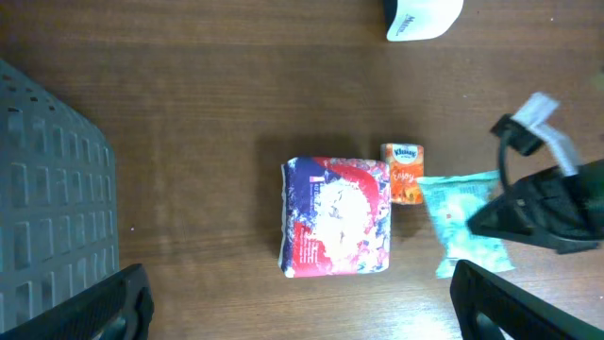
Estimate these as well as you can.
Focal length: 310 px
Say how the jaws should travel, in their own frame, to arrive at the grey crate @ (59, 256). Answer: Left: 18.3 cm; down: 8.6 cm; forward: 10.5 cm
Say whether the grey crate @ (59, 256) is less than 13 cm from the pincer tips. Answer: No
